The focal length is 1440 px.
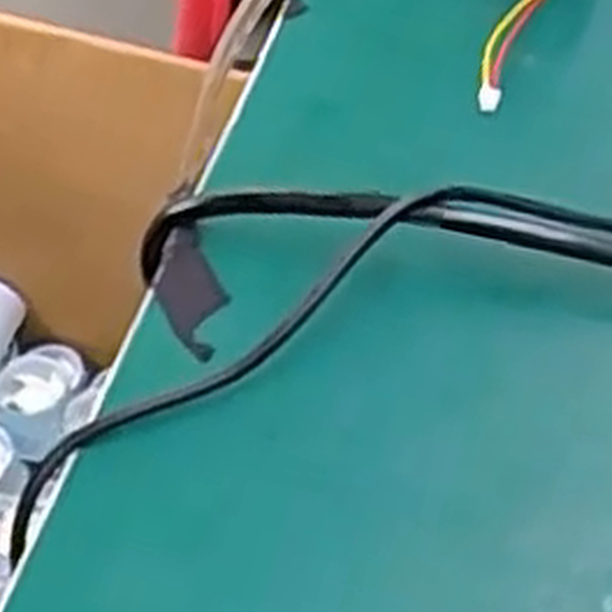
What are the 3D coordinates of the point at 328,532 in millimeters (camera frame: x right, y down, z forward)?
(4, 43, 280)

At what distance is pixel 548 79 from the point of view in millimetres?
367

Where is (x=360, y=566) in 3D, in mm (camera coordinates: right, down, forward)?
(10, 49, 277)

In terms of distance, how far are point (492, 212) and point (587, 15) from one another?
3.74 inches

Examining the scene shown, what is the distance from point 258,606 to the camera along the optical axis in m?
0.272

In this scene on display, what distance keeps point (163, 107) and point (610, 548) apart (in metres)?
0.623

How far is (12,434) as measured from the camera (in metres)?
0.983

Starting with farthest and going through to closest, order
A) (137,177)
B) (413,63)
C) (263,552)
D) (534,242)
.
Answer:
(137,177) > (413,63) > (534,242) > (263,552)

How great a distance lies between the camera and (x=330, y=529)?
11.04 inches

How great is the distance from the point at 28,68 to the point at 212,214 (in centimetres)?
57.8

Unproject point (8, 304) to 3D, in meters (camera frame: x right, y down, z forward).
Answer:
(-0.220, -0.001, 1.065)

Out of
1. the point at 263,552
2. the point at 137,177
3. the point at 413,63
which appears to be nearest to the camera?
the point at 263,552

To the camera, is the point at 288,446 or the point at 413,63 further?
the point at 413,63

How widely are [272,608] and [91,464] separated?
1.95 inches

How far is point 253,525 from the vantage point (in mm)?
281

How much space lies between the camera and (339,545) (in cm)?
27.9

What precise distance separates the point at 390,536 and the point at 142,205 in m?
0.690

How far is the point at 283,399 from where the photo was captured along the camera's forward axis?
11.76 inches

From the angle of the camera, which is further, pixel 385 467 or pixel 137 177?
pixel 137 177

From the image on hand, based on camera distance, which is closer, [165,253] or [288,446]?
[288,446]

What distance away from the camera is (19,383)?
1009 millimetres

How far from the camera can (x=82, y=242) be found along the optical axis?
100.6 centimetres

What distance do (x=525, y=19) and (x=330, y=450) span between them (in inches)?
5.74
